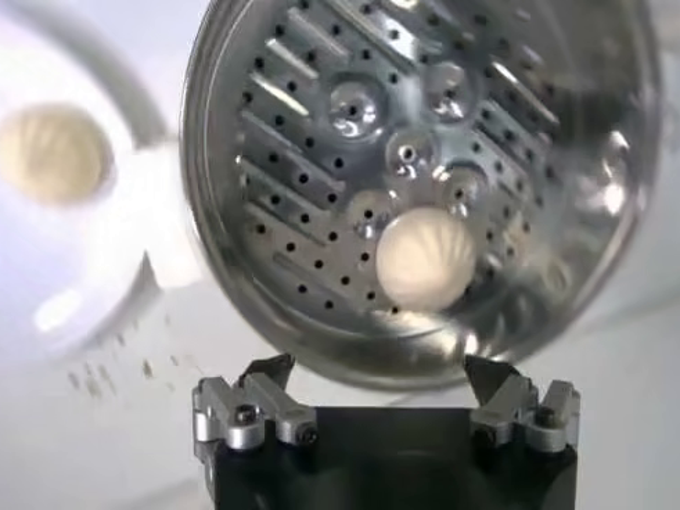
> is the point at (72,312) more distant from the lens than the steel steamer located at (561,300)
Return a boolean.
True
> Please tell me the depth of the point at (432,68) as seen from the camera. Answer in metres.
0.316
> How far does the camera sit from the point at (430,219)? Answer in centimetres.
31.9
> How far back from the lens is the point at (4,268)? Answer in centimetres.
42.9
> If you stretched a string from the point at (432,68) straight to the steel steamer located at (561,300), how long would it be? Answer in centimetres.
18.3
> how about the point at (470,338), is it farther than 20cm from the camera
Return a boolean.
True
